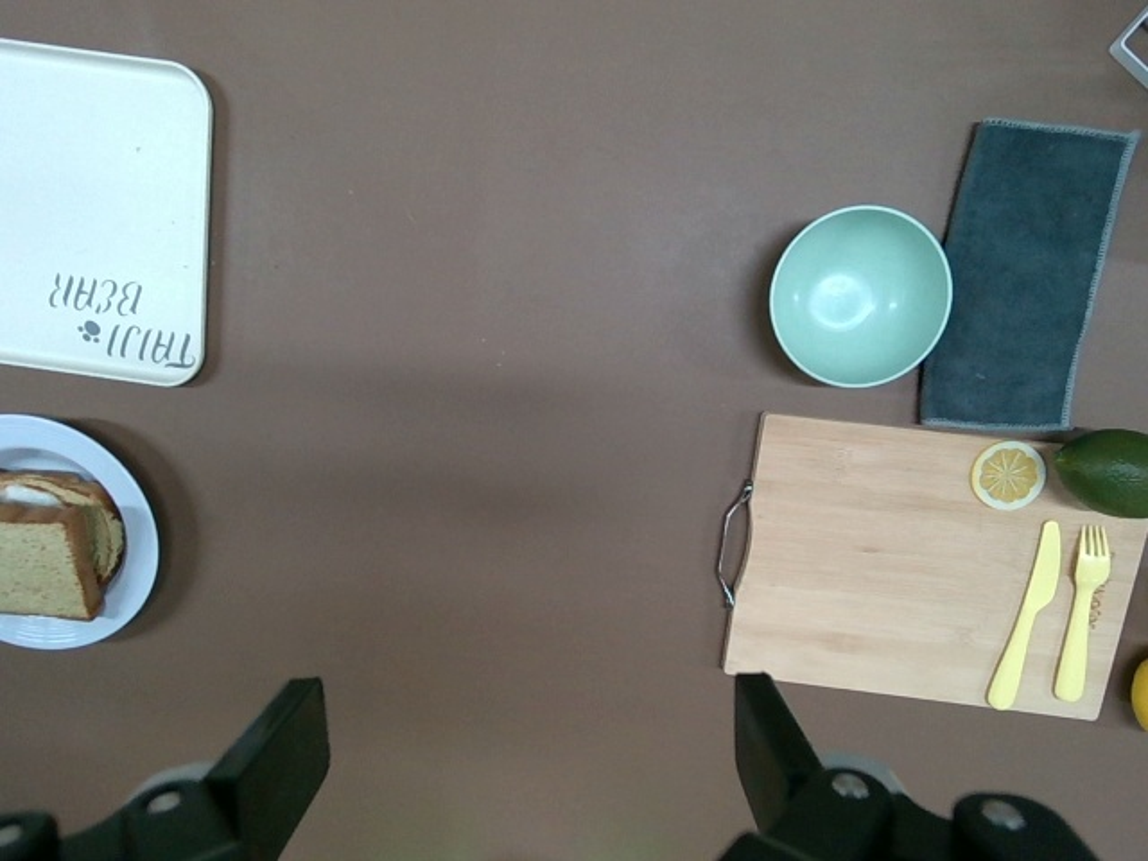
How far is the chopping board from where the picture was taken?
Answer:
59.1 centimetres
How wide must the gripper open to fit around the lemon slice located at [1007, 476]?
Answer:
5.9 centimetres
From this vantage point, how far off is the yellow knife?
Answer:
57.9 centimetres
